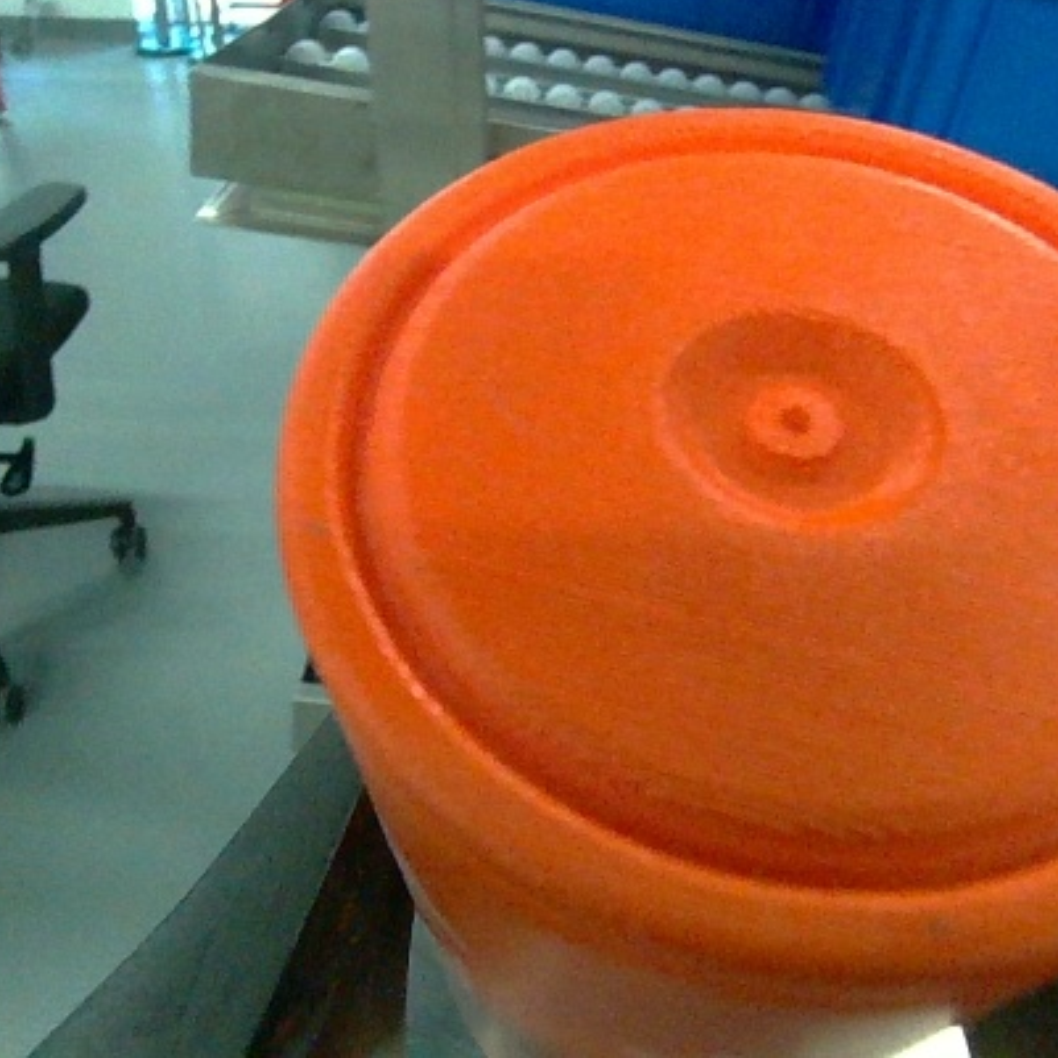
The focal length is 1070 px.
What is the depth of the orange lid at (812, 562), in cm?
6.2
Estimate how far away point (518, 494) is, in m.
0.06
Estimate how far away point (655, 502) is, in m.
0.06
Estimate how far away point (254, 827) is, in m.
0.08
